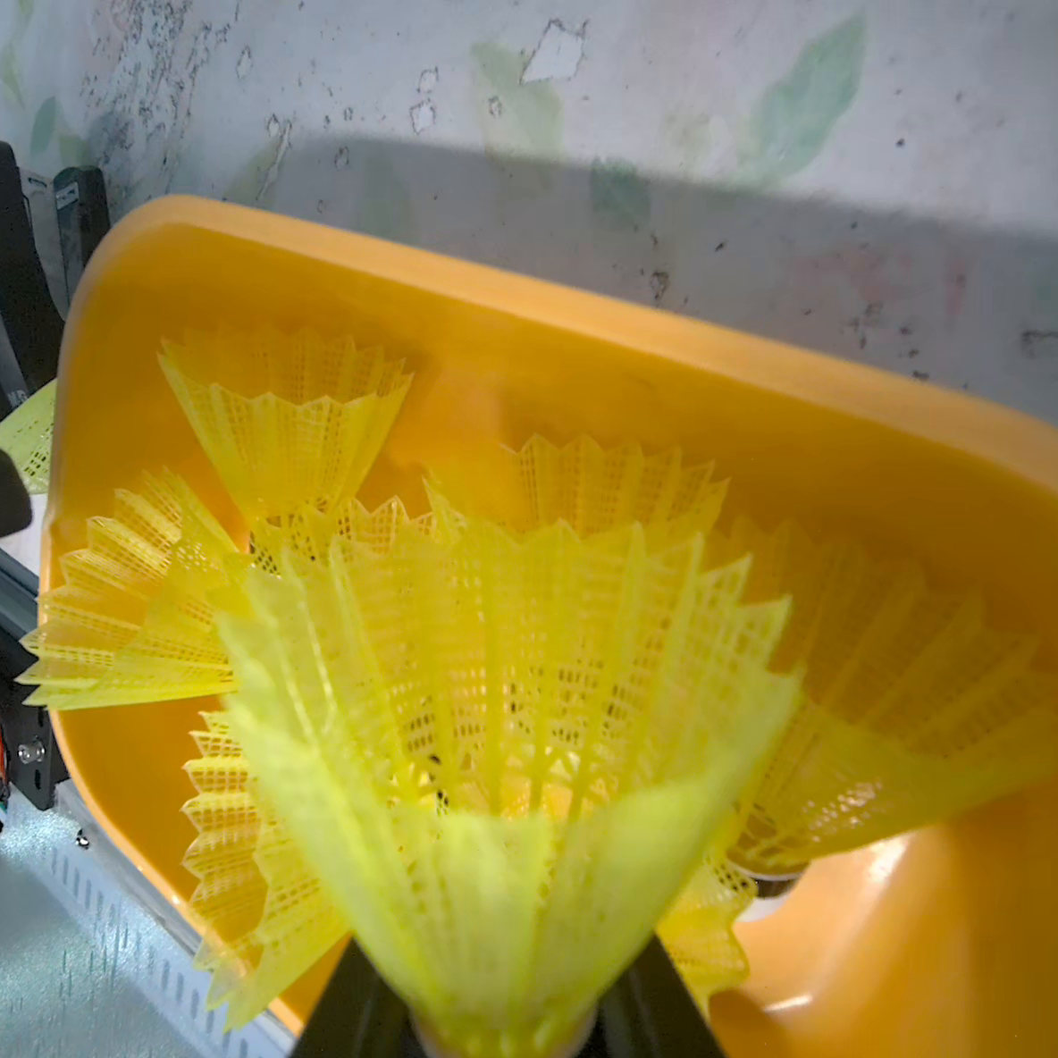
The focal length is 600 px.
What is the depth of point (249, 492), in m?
0.161
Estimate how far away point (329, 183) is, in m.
0.197
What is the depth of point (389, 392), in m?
0.159
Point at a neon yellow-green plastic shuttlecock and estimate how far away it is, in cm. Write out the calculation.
Pixel: (291, 404)
Endpoints: (195, 433), (406, 392)
Size in pixels = √((406 − 195)² + (433 − 392)²) = 215 px
True size ≈ 5.5 cm
Distance = focal length × true size ÷ size in pixels = 600 × 5.5 ÷ 215 = 15.3 cm
